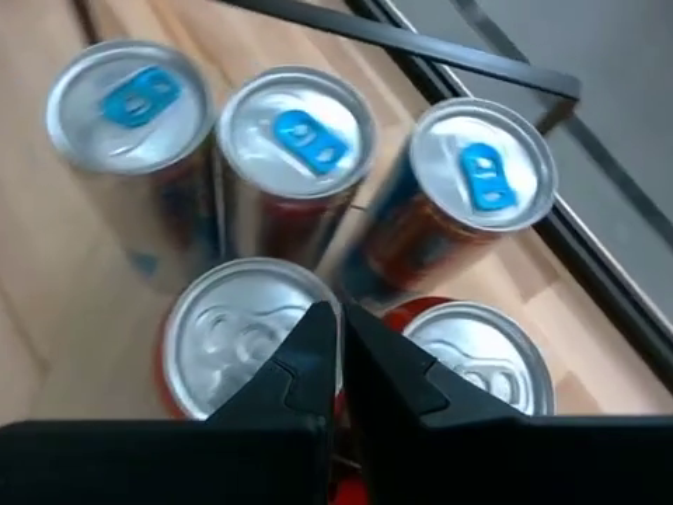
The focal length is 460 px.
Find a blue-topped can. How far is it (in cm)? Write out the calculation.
Pixel: (297, 135)
Edge pixels: (221, 154), (365, 177)
Span in the image = √((365 - 221)² + (177 - 154)²) = 146 px
Real span ≈ 4.6 cm
Depth = focal length · real span / span in the image = 460 · 4.6 / 146 = 14.5 cm
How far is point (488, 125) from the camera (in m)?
0.161
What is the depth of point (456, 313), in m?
0.148
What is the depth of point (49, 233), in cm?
30.6
